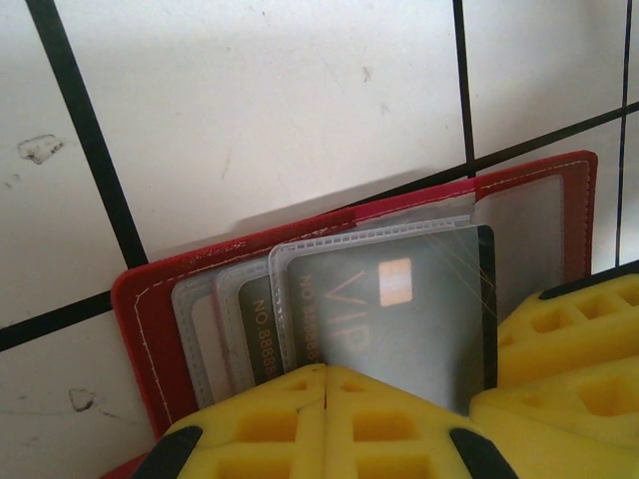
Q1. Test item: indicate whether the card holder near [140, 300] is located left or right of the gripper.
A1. Left.

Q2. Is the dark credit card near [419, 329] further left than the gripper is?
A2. no

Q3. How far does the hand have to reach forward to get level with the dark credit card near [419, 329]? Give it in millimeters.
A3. About 9 mm, forward only.

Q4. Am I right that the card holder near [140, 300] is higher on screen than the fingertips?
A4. Yes.

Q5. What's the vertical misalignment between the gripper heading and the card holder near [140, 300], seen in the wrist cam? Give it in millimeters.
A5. Jog 28 mm up.

